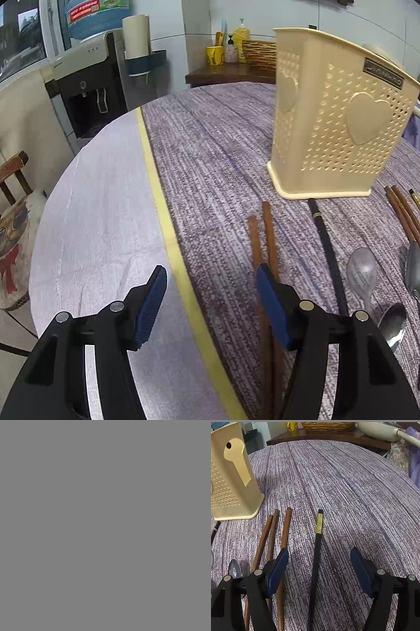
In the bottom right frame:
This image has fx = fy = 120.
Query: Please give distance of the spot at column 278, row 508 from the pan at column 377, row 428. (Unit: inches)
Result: Around 23.4 inches.
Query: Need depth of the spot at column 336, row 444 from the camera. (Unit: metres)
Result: 0.351 metres or so.
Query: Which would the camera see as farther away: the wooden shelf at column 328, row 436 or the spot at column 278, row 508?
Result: The wooden shelf at column 328, row 436 lies farther out.
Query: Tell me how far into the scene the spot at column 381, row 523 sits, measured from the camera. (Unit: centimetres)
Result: It's 14.9 centimetres away.
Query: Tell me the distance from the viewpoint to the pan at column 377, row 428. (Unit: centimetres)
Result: About 34.5 centimetres.
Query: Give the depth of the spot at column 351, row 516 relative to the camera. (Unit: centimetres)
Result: About 16.1 centimetres from the camera.
